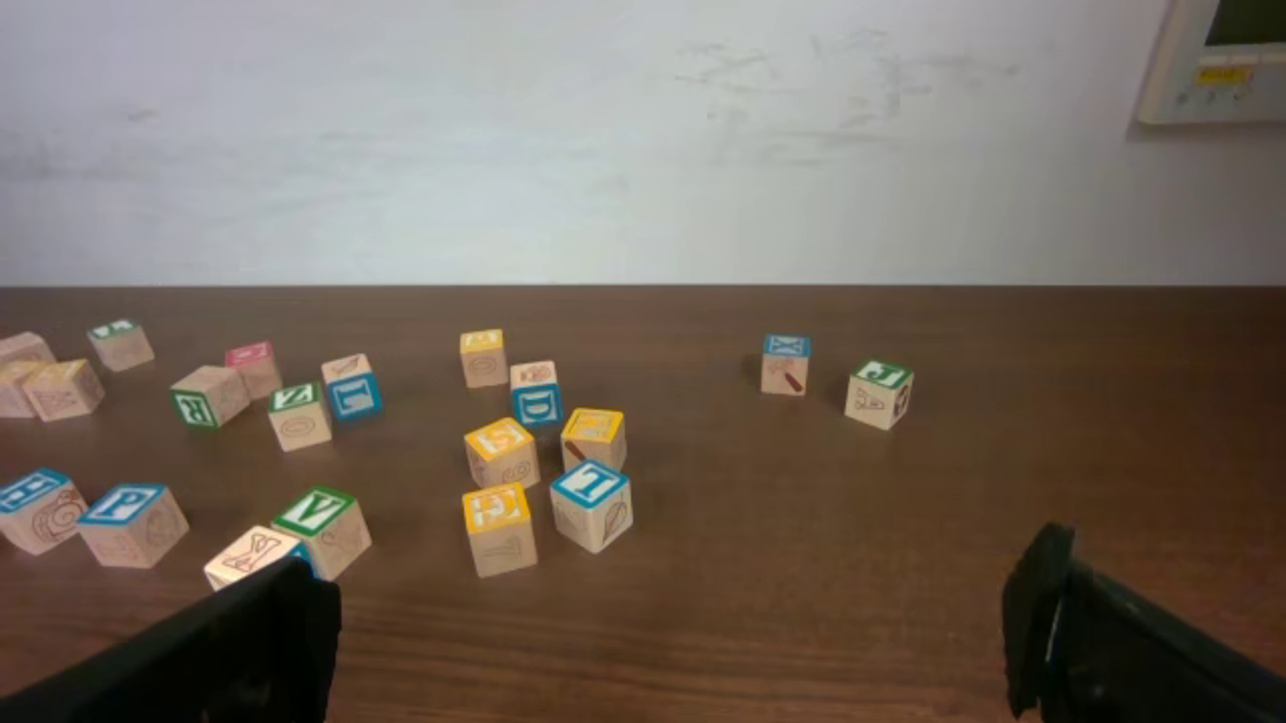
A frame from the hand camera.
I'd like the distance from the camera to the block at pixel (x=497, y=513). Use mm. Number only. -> 315
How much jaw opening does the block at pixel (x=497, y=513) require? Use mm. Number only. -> 30
